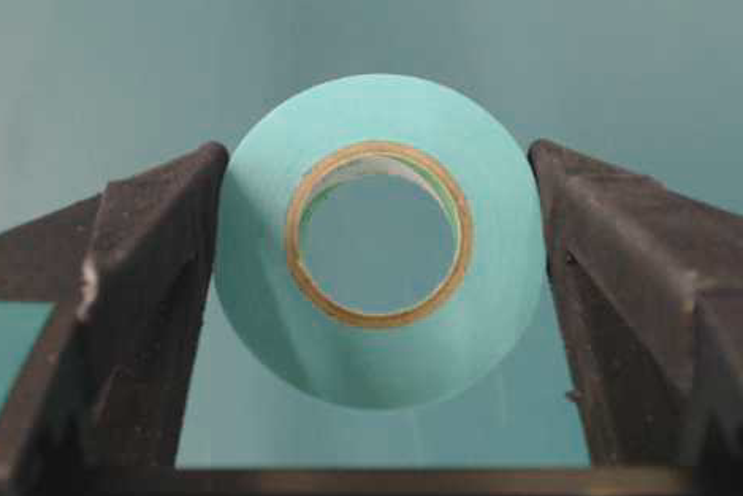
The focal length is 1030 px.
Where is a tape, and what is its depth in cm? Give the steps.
Location: (354, 127)
Edges: (368, 405), (395, 77)
Span in the image = √((395 - 368)² + (405 - 77)²) = 329 px
Real span ≈ 5.2 cm
Distance = focal length · real span / span in the image = 1030 · 5.2 / 329 = 16.3 cm
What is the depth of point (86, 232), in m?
0.110
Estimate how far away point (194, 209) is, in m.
0.130
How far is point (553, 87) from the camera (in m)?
0.284
